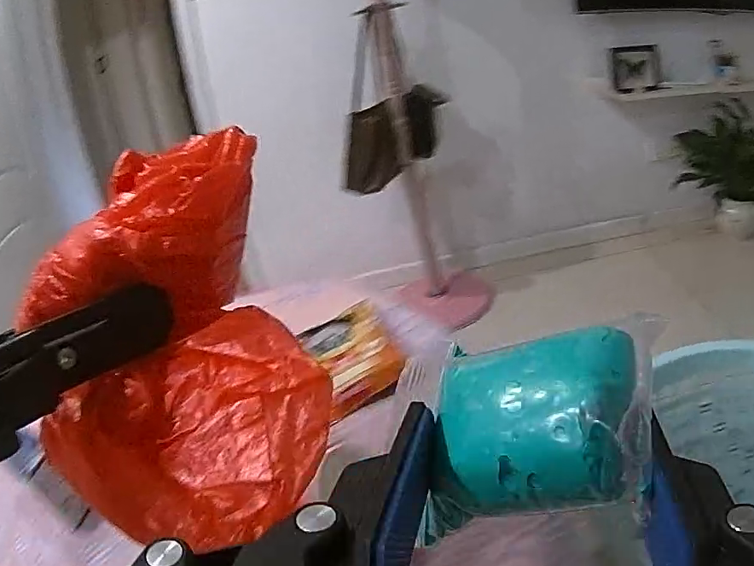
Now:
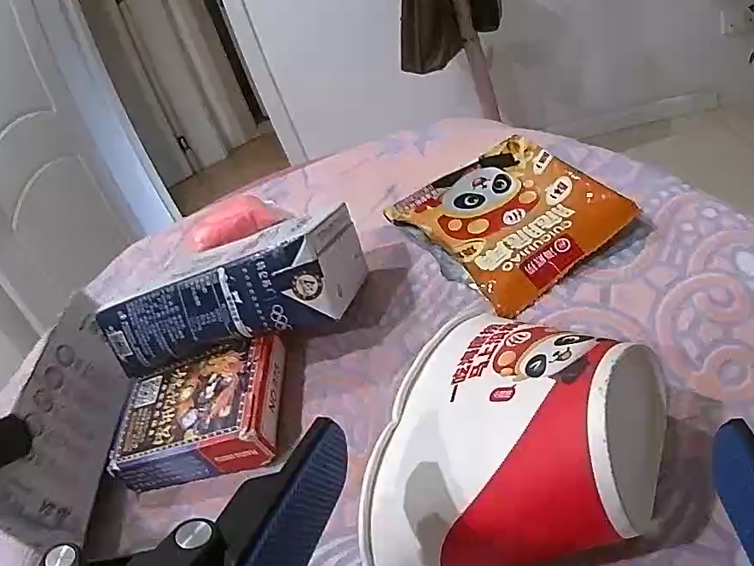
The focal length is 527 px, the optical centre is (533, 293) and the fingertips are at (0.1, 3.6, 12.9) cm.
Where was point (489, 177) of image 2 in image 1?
[335, 334]
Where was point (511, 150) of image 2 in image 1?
[354, 314]
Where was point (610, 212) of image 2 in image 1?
[395, 364]
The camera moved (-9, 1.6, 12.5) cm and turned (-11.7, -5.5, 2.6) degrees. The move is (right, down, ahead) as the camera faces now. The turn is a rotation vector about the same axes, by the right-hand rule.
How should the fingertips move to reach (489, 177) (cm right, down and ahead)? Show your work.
In image 1: (335, 334)
Lens distortion: too large to triangulate
Depth by eye ≈ 26.3 cm
Right of the camera ≈ -2.3 cm
Down from the camera ≈ -5.9 cm
Offset = (right, down, depth) - fingertips = (-2.3, -5.9, 26.3) - (0.1, 3.6, 12.9) = (-2.4, -9.5, 13.4) cm
Between the fingers? no
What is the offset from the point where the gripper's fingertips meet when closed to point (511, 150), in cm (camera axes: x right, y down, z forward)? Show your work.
In image 1: (354, 314)
Lens distortion: too large to triangulate
Depth by eye ≈ 27.7 cm
Right of the camera ≈ -1.2 cm
Down from the camera ≈ -7.7 cm
Offset = (right, down, depth) - fingertips = (-1.2, -7.7, 27.7) - (0.1, 3.6, 12.9) = (-1.3, -11.3, 14.8) cm
Between the fingers? no
